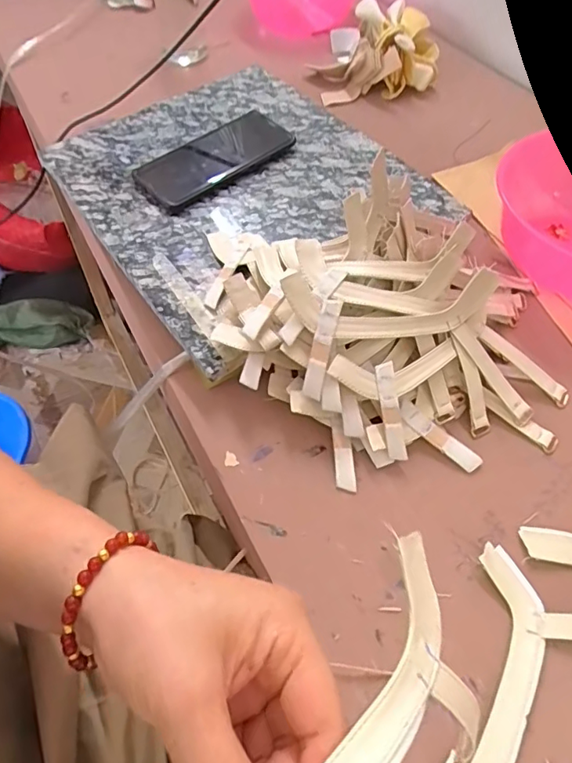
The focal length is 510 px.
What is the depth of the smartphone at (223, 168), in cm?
52.5
